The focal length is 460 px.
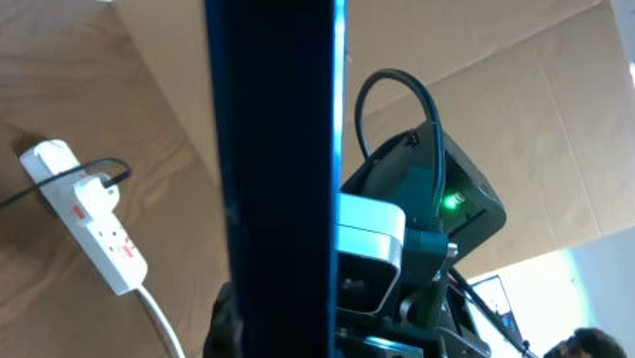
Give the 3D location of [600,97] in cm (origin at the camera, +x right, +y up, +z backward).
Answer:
(47.1, 13.5, -79.6)

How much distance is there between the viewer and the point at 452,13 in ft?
2.584

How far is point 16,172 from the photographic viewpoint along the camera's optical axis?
502 mm

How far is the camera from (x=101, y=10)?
0.842 meters

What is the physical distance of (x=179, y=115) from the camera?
941mm

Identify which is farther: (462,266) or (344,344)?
(462,266)

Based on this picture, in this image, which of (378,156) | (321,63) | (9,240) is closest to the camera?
(321,63)

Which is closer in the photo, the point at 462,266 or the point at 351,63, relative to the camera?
the point at 351,63

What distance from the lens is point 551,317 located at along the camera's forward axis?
3.736 m

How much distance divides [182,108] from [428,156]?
788mm

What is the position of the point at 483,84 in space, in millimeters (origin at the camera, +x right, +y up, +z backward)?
(284, 161, -816)

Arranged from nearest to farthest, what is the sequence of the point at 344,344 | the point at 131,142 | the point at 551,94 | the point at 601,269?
the point at 344,344 → the point at 131,142 → the point at 551,94 → the point at 601,269

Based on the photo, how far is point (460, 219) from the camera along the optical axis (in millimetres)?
245

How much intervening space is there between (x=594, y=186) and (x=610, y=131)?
3.99 inches

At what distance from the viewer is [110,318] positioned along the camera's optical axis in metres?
0.535

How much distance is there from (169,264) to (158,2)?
50.5cm

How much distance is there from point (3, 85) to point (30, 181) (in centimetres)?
12.6

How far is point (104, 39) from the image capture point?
81.0cm

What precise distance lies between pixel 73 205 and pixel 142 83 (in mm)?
419

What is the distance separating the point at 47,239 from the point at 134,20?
54.2cm

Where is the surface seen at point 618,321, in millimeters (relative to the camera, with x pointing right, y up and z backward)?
(2407, -1146, -3688)

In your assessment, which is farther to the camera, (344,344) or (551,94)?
(551,94)

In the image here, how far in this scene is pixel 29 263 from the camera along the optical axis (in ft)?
1.523
